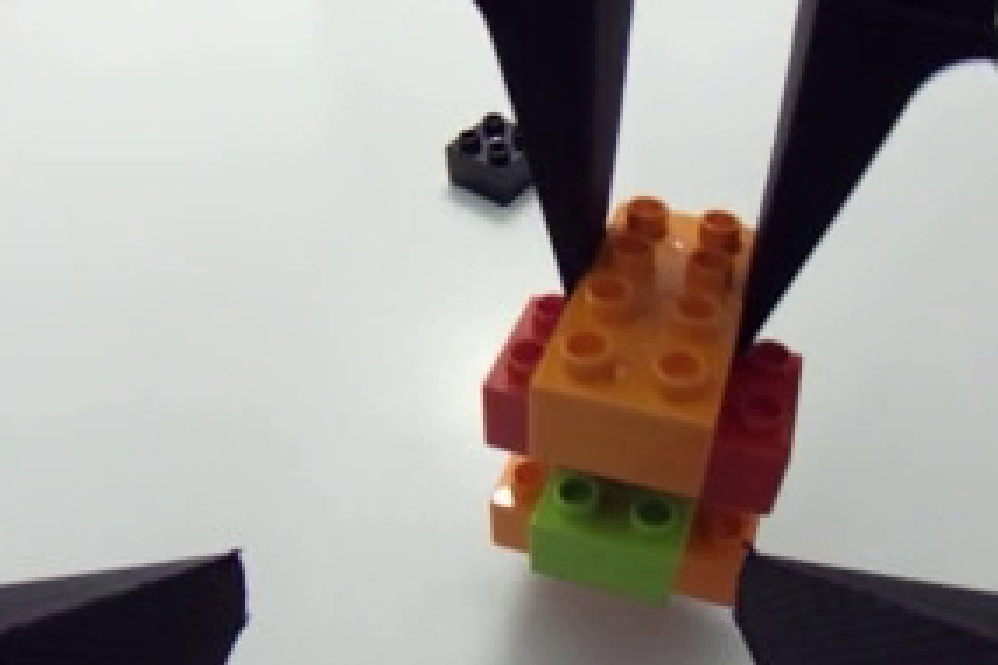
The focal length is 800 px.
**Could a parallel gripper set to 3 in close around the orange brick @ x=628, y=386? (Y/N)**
Y

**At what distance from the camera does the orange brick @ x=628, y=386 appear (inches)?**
~5.1 in

